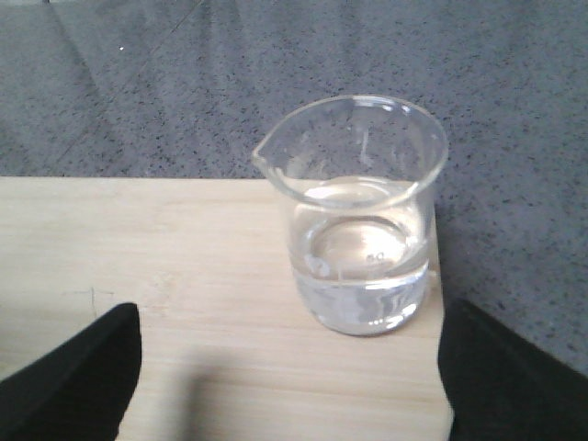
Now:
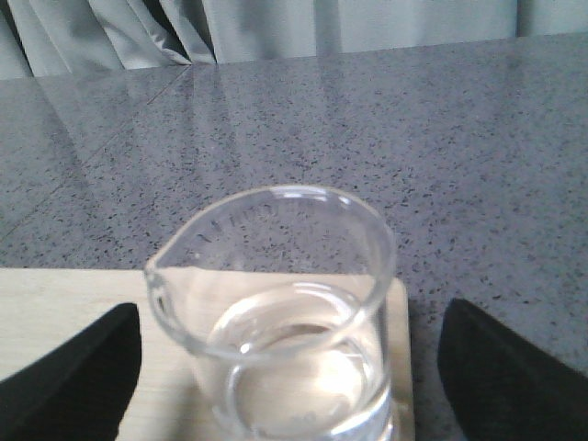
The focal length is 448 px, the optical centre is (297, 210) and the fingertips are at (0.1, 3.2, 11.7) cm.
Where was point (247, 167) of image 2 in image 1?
[278, 93]
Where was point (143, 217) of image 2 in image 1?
[188, 137]
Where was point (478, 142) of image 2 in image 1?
[493, 71]
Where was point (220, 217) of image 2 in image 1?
[304, 120]
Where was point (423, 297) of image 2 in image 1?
[443, 201]
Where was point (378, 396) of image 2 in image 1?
[417, 262]
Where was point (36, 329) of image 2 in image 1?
[121, 224]
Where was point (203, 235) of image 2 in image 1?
[290, 134]
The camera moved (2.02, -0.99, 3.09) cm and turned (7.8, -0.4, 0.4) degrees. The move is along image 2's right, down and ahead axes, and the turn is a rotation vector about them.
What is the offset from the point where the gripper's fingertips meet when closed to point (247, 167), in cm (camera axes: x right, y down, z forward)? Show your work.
Same point in image 1: (278, 93)
Lens distortion: small
With the camera's turn undone = (278, 93) rotated by (-7.8, 0.4, -0.4) degrees = (281, 156)
Shift in x = 281 - 247 = 34 px
Pixels from centre = 281 - 297 = -16 px
Depth = (focal length · move right - pixels from centre · move ahead) / shift = (448 · 2.02 - (-16) · 3.09) / 34 = (904.96 - (-49.44)) / 34 = 954.4 / 34 = 28.1 cm
Right of the camera = (x - centre x) · depth / focal length = (247 - 297) · 28.1 / 448 = -3.1 cm
Down from the camera = (y - centre y) · depth / focal length = (167 - 210) · 28.1 / 448 = -2.7 cm
Offset = (right, down, depth) - fingertips = (-3.1, -2.7, 28.1) - (0.1, 3.2, 11.7) = (-3.2, -5.9, 16.4) cm
Would closing now pinch that exact spot? no
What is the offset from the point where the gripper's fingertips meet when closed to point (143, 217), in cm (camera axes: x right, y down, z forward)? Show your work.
Same point in image 1: (188, 137)
Lens distortion: small
With the camera's turn undone = (188, 137) rotated by (-7.8, 0.4, -0.4) degrees = (192, 199)
Shift in x = 192 - 143 = 49 px
Pixels from centre = 192 - 297 = -105 px
Depth = (focal length · move right - pixels from centre · move ahead) / shift = (448 · 2.02 - (-105) · 3.09) / 49 = (904.96 - (-324.45)) / 49 = 1229.41 / 49 = 25.1 cm
Right of the camera = (x - centre x) · depth / focal length = (143 - 297) · 25.1 / 448 = -8.6 cm
Down from the camera = (y - centre y) · depth / focal length = (217 - 210) · 25.1 / 448 = 0.4 cm
Offset = (right, down, depth) - fingertips = (-8.6, 0.4, 25.1) - (0.1, 3.2, 11.7) = (-8.7, -2.8, 13.4) cm
Would closing now pinch that exact spot? no
